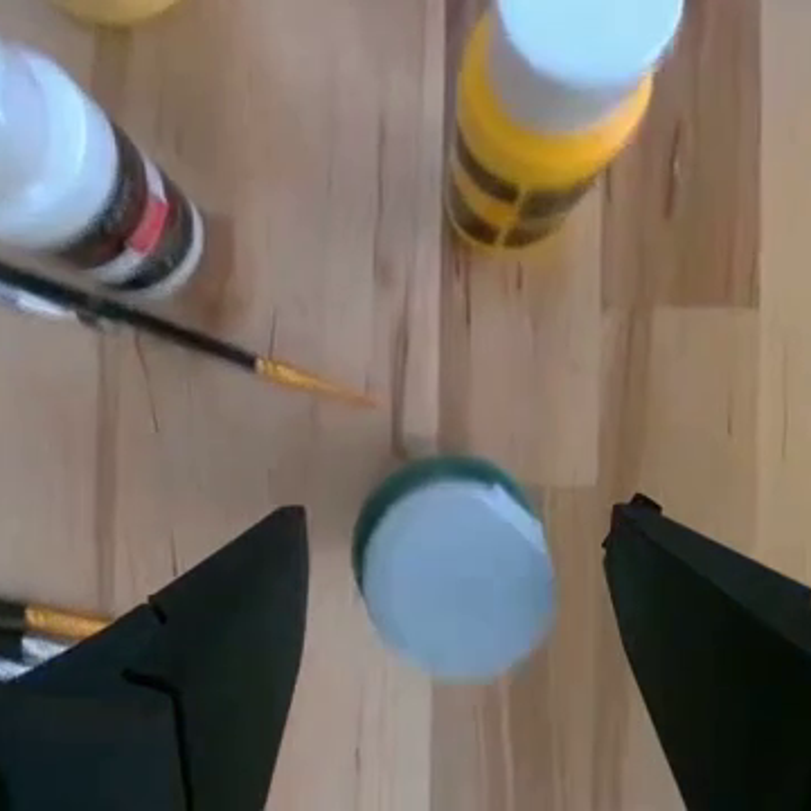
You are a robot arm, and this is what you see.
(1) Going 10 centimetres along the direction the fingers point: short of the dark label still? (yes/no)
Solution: no
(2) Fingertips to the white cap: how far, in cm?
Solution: 1.0 centimetres
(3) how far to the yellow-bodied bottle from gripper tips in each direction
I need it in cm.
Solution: 1.4 centimetres right, 5.9 centimetres up, 2.8 centimetres forward
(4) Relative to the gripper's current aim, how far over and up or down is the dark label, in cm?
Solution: 6.7 centimetres left, 4.1 centimetres up
